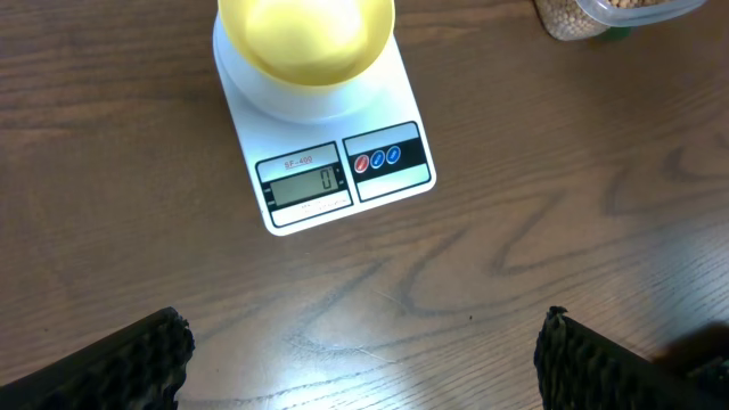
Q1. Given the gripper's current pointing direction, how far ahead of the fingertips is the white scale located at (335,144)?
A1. The white scale lies ahead of the gripper tips, along the gripper axis, by 228 mm.

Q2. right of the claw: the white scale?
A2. Nope.

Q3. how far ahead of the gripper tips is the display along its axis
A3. To be level with the display, the gripper must still advance 210 mm.

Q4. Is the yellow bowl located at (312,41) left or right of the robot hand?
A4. To grasp the yellow bowl, the jaws have to slide left.

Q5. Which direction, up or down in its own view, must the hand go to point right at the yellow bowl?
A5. To point straight at the yellow bowl, the robot's hand shifts in its camera picture up.

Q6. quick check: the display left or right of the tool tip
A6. For alignment with the display, the direction of travel is left.

